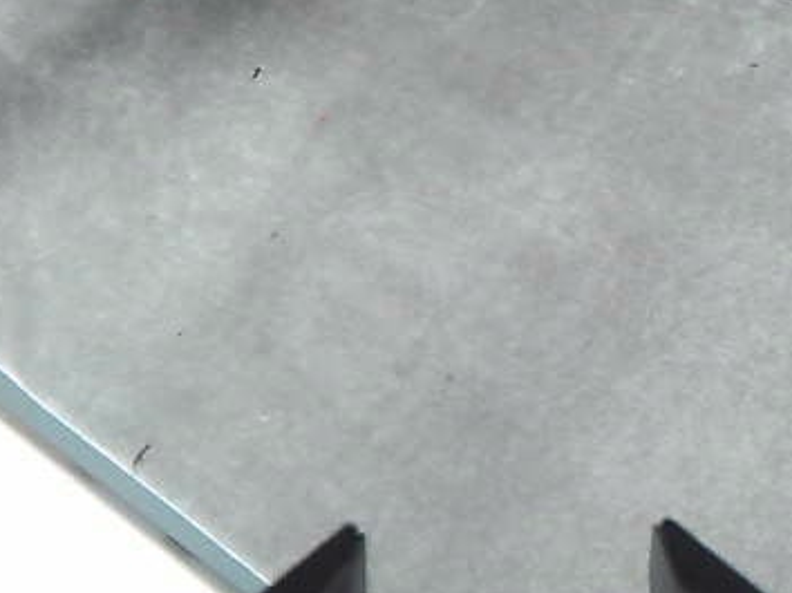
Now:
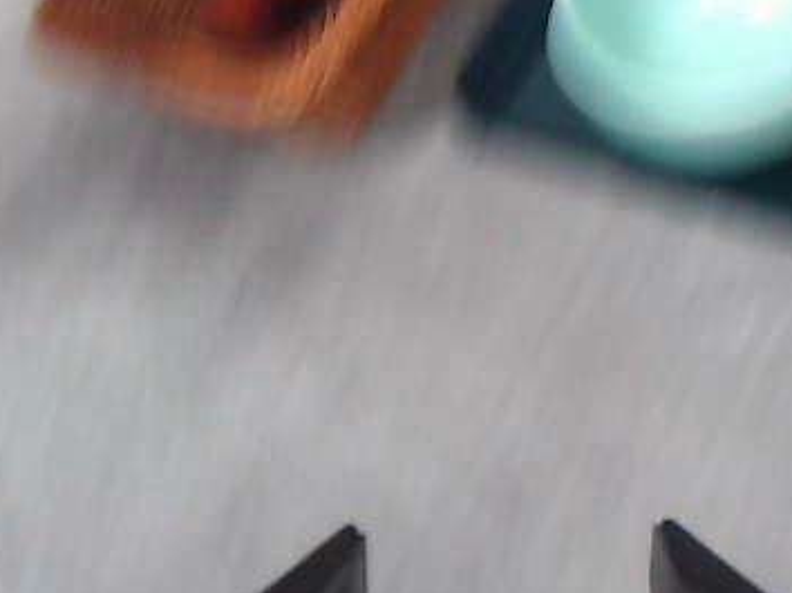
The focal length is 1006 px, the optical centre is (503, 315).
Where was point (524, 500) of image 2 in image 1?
[549, 281]
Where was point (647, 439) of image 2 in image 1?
[682, 226]
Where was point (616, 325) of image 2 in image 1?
[659, 106]
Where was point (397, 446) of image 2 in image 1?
[419, 220]
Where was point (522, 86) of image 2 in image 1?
out of view
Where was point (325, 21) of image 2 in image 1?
out of view
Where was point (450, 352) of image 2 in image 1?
[481, 126]
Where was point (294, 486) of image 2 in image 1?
[312, 255]
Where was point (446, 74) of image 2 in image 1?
out of view
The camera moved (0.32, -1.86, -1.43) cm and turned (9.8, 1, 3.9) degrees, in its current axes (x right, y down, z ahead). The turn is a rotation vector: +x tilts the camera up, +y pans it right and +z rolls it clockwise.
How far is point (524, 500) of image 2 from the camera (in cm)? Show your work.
In image 1: (549, 281)
Lens distortion: small
With the camera's turn undone = (549, 281) rotated by (-9.8, -1, -3.9) degrees = (535, 451)
Shift in y = 451 - 500 = -49 px
Pixels from centre = 451 - 315 = 136 px
Depth = (focal length · move down - pixels from centre · move ahead) / shift = (1006 · (-1.86) - 136 · (-1.43)) / (-49) = (-1871.16 - (-194.48)) / (-49) = -1676.68 / (-49) = 34.2 cm
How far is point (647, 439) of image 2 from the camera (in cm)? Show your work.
In image 1: (682, 226)
Lens distortion: small
With the camera's turn undone = (682, 226) rotated by (-9.8, -1, -3.9) degrees = (663, 387)
Shift in y = 387 - 439 = -52 px
Pixels from centre = 387 - 315 = 72 px
Depth = (focal length · move down - pixels from centre · move ahead) / shift = (1006 · (-1.86) - 72 · (-1.43)) / (-52) = (-1871.16 - (-102.96)) / (-52) = -1768.2 / (-52) = 34.0 cm
